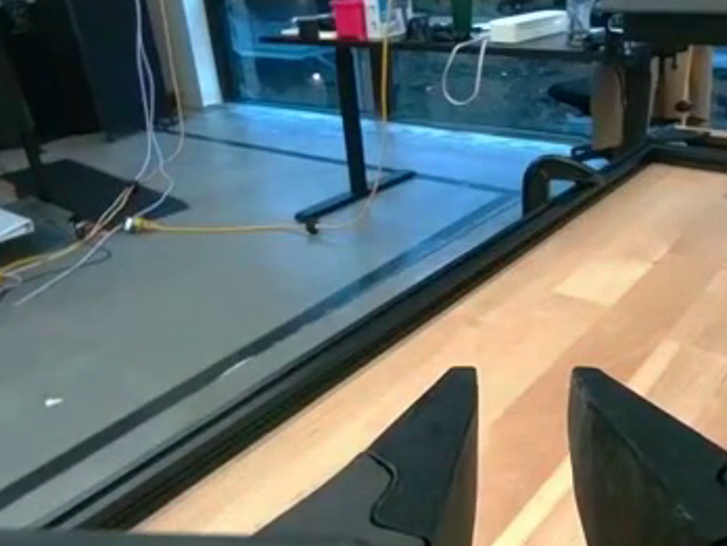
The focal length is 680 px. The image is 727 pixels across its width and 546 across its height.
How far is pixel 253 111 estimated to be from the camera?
481.0 cm

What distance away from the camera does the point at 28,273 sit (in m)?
2.658

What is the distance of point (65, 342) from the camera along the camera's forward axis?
2.153 metres

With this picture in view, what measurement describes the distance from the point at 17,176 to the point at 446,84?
86.22 inches

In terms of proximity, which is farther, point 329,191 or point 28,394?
point 329,191

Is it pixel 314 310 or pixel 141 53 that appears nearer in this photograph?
pixel 314 310

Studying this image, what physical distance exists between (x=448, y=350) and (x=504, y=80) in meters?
3.270

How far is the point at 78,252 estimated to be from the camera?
2.764m

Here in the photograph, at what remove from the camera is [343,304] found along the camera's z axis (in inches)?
86.12

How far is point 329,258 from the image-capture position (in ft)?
8.267

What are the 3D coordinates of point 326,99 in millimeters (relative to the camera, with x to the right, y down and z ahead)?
(-220, -1105, 4392)

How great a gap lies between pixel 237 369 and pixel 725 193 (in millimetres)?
1495

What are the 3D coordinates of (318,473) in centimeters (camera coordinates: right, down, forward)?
(-2.1, 9.7, 33.0)

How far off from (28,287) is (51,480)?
3.706 feet

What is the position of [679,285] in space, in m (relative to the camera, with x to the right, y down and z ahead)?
(0.236, 0.009, 0.481)

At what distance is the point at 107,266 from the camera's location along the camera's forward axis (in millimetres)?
2626

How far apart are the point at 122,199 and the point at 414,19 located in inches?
62.37

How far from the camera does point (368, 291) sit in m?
2.246

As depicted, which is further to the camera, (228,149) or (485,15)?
(228,149)

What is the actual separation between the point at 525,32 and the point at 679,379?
6.117 feet

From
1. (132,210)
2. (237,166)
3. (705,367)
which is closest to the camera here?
(705,367)

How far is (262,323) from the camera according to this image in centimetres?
213.1

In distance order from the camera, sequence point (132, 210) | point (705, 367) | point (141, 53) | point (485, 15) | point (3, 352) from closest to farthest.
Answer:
point (705, 367) → point (3, 352) → point (485, 15) → point (132, 210) → point (141, 53)
